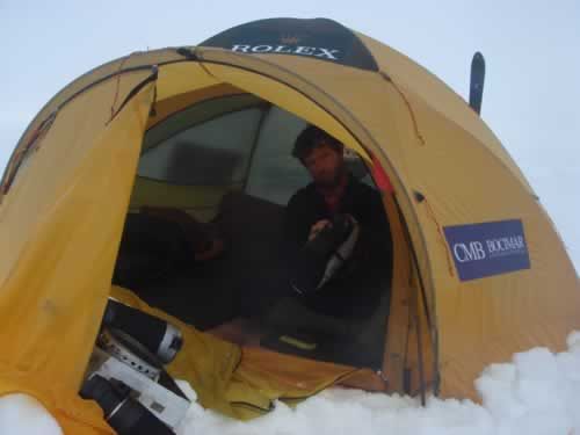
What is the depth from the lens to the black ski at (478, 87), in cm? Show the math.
Edges: (479, 51), (476, 113)
True span across the line of sight ≈ 30.4 cm
Span in pixels = sqrt((479 - 476)^2 + (113 - 51)^2) = 62 px
Focal length ≈ 560 px
Depth = focal length * true span / span in pixels = 560 * 30.4 / 62 = 274.6 cm
